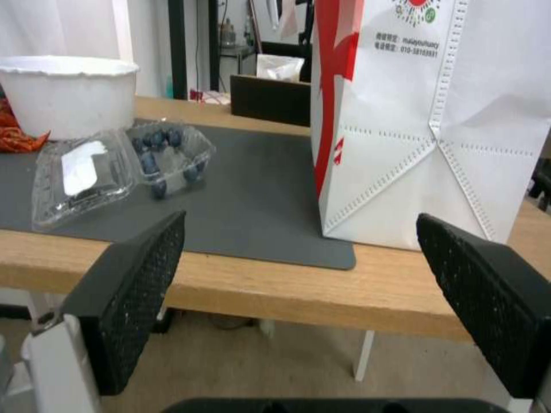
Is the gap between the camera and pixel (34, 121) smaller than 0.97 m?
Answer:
yes
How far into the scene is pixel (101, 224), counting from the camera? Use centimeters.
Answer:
30.7 cm
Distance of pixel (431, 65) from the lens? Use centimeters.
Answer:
24.6 cm
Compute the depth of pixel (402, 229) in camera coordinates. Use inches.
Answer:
11.6 in
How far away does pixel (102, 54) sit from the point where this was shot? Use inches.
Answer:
30.4 in
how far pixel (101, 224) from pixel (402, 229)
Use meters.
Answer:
0.328 m
